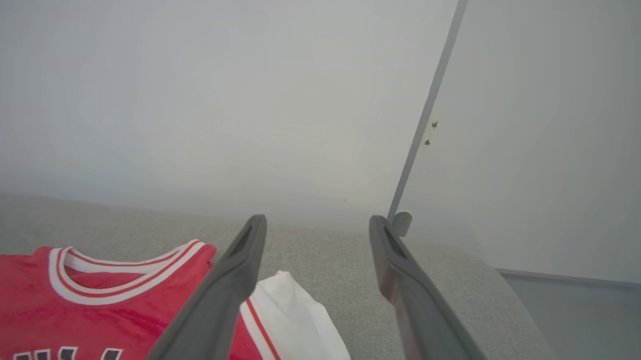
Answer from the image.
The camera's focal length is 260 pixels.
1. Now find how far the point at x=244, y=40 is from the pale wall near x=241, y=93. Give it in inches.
3.0 in
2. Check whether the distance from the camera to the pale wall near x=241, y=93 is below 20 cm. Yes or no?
no
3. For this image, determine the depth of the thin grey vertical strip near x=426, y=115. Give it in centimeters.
43.6 cm
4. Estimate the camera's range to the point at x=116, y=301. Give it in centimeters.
24.0 cm
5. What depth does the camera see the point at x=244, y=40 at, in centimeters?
36.8 cm
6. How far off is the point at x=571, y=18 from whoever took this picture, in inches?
16.1 in
